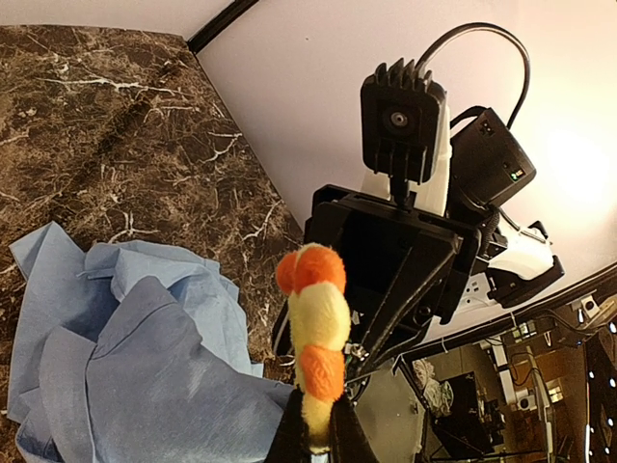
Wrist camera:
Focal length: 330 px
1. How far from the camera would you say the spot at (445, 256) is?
Approximately 0.145 m.
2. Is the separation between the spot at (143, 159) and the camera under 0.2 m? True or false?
False.
